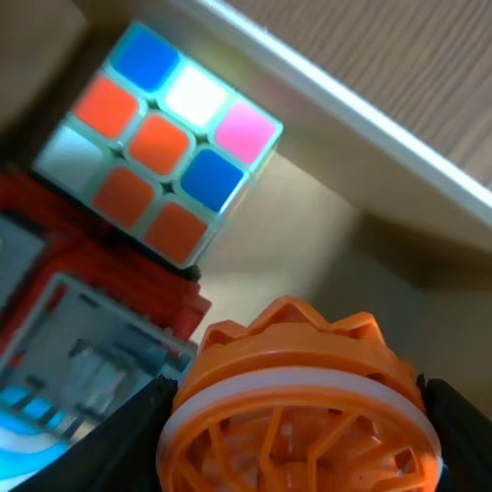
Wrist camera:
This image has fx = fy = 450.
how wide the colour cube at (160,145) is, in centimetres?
About 5.4 centimetres
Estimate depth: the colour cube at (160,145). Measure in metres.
About 0.131 metres
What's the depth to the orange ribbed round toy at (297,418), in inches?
About 2.8 inches
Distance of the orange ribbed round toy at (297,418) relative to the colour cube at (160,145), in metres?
About 0.092 metres
